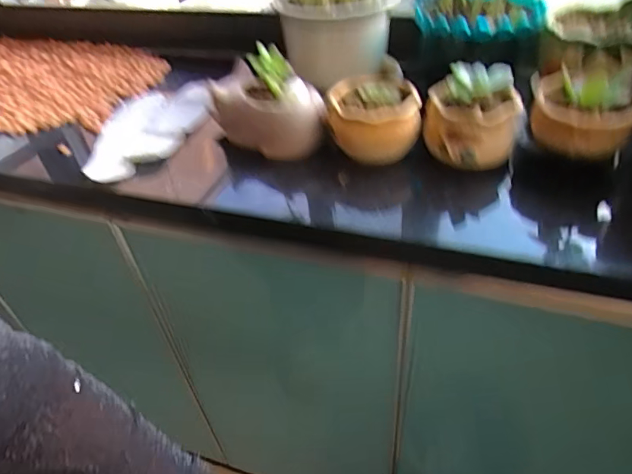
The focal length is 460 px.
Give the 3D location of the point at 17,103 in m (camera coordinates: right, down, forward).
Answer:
(-0.442, -0.199, 0.688)

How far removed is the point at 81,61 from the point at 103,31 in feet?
0.349

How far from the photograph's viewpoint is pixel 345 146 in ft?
1.699

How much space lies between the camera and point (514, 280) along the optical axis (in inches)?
16.69

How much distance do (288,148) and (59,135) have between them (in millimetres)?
323

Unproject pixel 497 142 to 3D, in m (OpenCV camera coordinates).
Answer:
(0.186, -0.097, 0.477)

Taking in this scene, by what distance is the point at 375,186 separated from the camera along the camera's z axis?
546 millimetres

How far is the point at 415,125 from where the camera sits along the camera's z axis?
0.491 metres

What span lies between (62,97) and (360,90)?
464mm

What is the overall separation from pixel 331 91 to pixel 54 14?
24.82 inches

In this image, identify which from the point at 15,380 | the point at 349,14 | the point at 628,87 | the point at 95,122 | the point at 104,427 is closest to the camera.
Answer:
the point at 15,380

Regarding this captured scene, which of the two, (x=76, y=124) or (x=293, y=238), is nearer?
(x=293, y=238)

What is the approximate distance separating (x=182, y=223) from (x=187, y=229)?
0.034 ft

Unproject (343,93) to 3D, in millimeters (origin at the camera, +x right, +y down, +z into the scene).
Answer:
(31, -164, 532)

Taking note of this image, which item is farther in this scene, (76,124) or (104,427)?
(76,124)

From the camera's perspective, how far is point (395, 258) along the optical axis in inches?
17.70

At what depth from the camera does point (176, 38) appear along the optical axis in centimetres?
77.8

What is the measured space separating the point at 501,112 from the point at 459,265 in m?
0.160

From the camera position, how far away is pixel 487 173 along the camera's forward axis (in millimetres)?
512

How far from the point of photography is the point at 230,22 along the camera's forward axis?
69.7cm

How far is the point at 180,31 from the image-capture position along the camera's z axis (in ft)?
2.492

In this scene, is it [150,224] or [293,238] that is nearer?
[293,238]

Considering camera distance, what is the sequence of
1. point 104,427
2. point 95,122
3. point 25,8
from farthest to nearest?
point 25,8
point 95,122
point 104,427
